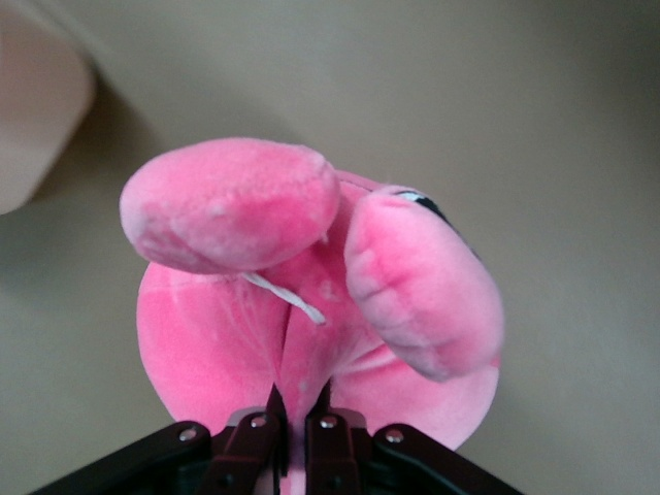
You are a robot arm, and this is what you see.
Query: Of the toy @ (237, 331) and the surface at (446, 178), which has the smaller depth?
Result: toy @ (237, 331)
Query: Ranking the surface at (620, 452) and the surface at (186, 252) by distance from the camera, which comes out farther?
Result: surface at (620, 452)
Query: Distance of the surface at (184, 353) from the lens? Give it in cm.
Result: 15.9
